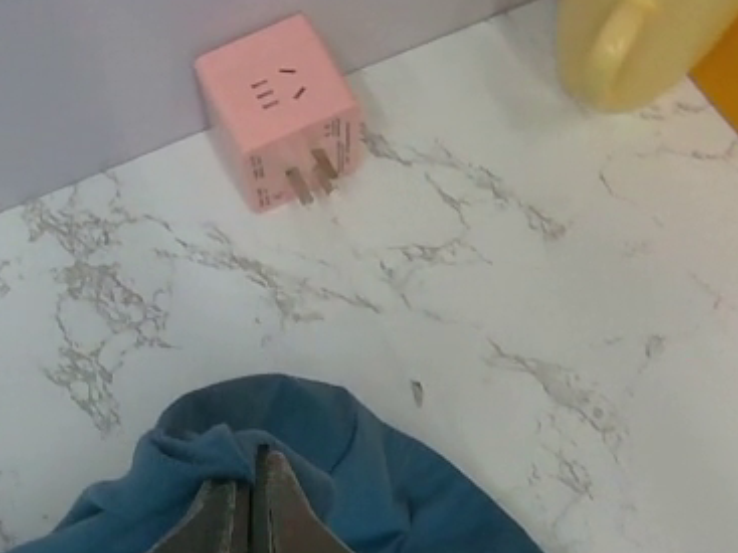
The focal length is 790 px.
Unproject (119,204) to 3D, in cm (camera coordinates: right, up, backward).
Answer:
(-13.2, 3.8, -40.8)

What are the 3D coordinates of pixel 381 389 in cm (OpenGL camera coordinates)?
(0.5, -5.3, -37.2)

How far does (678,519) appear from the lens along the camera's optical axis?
353 mm

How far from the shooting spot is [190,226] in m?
0.404

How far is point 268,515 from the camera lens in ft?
0.347

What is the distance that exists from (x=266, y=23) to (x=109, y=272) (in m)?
0.144

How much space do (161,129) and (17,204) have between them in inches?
3.45

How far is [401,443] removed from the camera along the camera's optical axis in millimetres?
353

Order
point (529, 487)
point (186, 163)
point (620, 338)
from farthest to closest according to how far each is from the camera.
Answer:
1. point (186, 163)
2. point (620, 338)
3. point (529, 487)

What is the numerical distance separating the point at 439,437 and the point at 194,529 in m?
0.273

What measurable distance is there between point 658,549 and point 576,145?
202mm

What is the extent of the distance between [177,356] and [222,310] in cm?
3.2

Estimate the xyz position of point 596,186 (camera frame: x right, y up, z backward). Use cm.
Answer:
(11.2, 4.4, -41.8)

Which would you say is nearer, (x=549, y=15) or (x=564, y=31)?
(x=564, y=31)

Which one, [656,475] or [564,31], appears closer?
[656,475]

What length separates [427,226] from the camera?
407 millimetres

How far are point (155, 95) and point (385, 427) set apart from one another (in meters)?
0.195

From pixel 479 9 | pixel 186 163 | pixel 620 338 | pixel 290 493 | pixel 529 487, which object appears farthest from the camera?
pixel 479 9

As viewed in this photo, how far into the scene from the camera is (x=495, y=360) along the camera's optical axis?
1.244 ft

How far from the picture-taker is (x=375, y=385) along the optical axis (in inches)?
14.68

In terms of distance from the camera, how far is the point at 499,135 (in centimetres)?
42.9

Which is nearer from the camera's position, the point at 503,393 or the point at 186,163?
the point at 503,393

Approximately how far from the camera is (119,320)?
382mm
